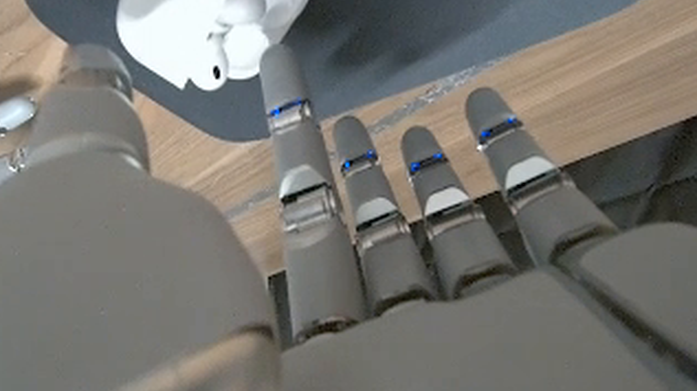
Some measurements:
In the depth comparison of pixel (352, 106) and pixel (515, 75), the closer one is pixel (352, 106).
The distance from pixel (682, 117) to pixel (352, 106) is 42 cm.
Between pixel (317, 71) and pixel (682, 117), the greater distance from the camera belongs to pixel (682, 117).
The camera's distance to pixel (695, 132) is greater than its distance to pixel (489, 359) by 45 cm.
Pixel (539, 179) sits 12 cm from the camera.
The actual distance between pixel (539, 179) and pixel (515, 75) is close to 31 cm.
The distance of pixel (489, 359) from pixel (695, 132) is about 56 cm.
